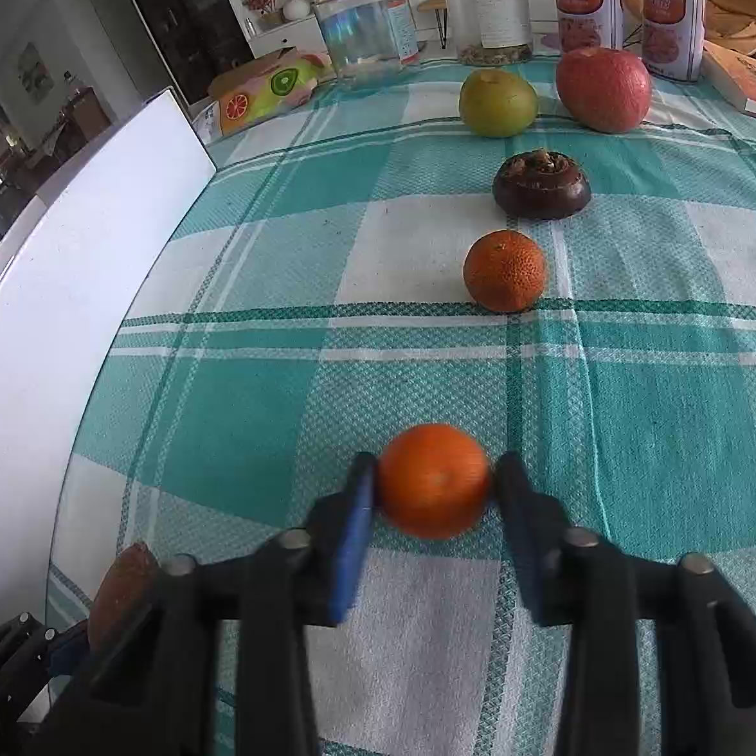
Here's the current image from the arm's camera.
- Moving the green-yellow fruit near column 495, row 101 away from the photo's centre by pulling: which side is the puller on, left or right?
= right
- To set a sponge in the same half of the image as the green-yellow fruit near column 495, row 101, should the robot put it in the right or left half?
= right
- Suppose a depth sensor's output is colored so far things are bright and near things are dark. Which of the orange near column 434, row 472 or the green-yellow fruit near column 495, row 101 shows up brighter?
= the green-yellow fruit
